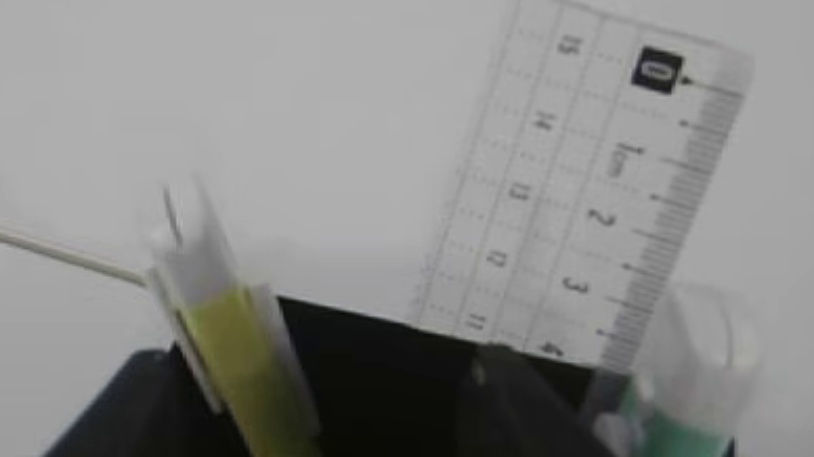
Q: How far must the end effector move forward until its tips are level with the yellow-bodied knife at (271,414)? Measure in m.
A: Approx. 0.014 meters.
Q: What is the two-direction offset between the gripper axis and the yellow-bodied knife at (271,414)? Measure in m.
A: Just 0.005 meters to the left and 0.016 meters down.
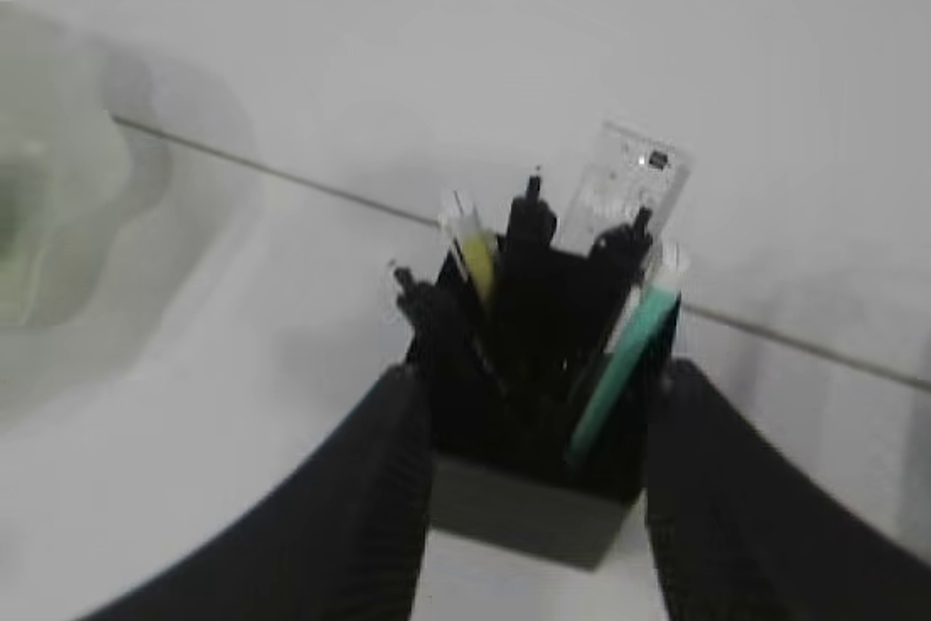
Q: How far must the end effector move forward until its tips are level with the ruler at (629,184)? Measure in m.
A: Approx. 0.127 meters.
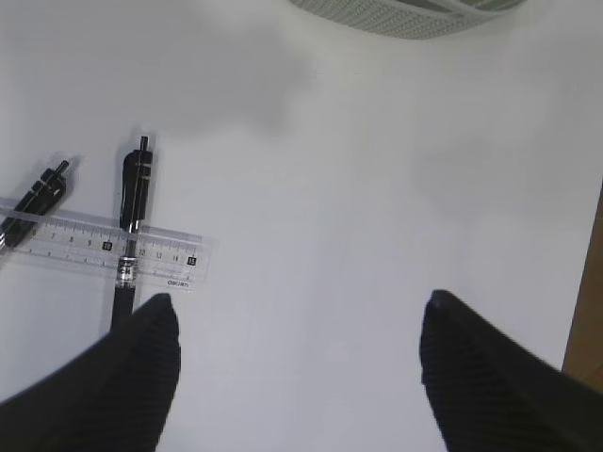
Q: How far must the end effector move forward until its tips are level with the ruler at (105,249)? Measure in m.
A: Approx. 0.149 meters.
